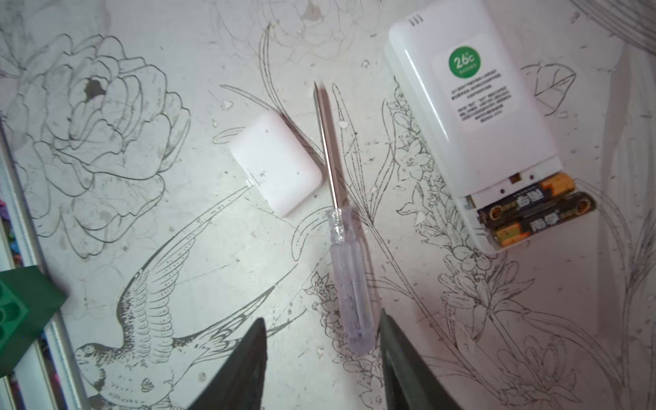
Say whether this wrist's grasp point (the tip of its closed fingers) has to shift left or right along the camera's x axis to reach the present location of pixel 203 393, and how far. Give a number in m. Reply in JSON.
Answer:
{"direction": "left", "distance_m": 0.030}

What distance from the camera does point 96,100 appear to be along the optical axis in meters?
0.16

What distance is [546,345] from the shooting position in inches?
5.06

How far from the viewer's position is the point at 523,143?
11.5 centimetres

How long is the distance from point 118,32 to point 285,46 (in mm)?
116

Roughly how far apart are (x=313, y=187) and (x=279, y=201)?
0.069 feet

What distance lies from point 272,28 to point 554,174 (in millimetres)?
177

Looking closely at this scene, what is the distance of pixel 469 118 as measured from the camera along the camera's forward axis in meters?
0.12

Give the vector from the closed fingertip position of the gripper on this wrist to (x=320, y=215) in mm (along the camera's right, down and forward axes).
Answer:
(0, -42, 47)

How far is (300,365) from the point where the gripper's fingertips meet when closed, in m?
0.06

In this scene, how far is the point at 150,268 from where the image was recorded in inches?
5.90

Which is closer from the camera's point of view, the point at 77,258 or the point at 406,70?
the point at 406,70

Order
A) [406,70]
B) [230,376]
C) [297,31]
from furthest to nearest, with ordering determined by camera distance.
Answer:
[297,31] → [406,70] → [230,376]

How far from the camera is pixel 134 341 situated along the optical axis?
5.89 inches

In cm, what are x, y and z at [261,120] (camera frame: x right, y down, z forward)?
(-3.5, -4.3, 13.4)

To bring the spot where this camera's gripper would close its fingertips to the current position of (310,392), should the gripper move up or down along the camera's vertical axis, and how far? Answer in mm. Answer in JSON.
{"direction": "down", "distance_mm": 58}

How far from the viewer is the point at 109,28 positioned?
0.16 metres

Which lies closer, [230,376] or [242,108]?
[230,376]

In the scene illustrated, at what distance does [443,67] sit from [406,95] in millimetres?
22

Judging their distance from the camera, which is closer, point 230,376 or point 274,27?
point 230,376

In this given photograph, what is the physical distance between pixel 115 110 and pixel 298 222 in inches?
5.61

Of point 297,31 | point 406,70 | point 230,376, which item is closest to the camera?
point 230,376

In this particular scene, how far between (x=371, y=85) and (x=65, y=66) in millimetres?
209

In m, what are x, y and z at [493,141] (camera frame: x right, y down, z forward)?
(0.086, -0.027, 0.116)

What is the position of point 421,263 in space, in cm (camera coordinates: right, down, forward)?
(5.8, 3.5, 13.5)

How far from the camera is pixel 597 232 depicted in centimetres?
12.8

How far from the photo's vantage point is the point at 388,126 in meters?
0.14
